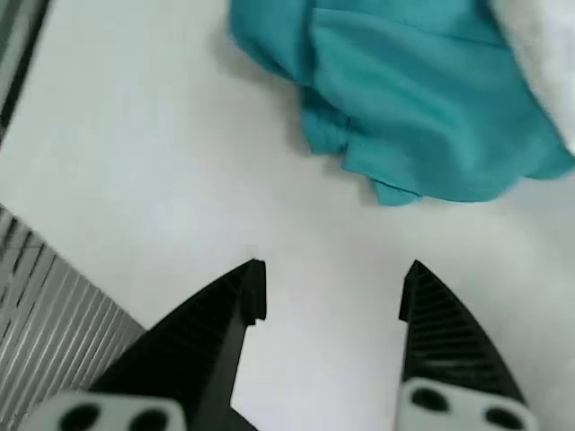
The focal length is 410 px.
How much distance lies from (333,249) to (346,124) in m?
0.07

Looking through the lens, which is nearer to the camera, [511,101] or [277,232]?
[511,101]

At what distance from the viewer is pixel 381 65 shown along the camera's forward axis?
178 mm

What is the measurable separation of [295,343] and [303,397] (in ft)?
0.10

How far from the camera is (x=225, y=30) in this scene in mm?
235

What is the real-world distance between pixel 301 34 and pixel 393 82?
0.168ft

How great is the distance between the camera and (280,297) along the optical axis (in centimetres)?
22.8

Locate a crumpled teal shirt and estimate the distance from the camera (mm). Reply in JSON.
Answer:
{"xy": [422, 108], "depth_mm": 175}

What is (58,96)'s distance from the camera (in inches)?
10.68

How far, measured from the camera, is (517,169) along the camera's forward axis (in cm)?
16.9

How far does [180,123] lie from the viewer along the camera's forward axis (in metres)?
0.24

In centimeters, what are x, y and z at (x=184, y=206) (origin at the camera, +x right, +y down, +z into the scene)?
(-5.6, -0.2, 24.5)

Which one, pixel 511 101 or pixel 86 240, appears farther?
pixel 86 240

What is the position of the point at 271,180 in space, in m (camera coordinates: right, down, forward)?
(-0.003, -0.016, 0.228)

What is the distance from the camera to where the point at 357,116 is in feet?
0.63

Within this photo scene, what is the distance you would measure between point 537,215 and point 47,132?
0.29m

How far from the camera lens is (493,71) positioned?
0.529 ft

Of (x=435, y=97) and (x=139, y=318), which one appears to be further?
(x=139, y=318)
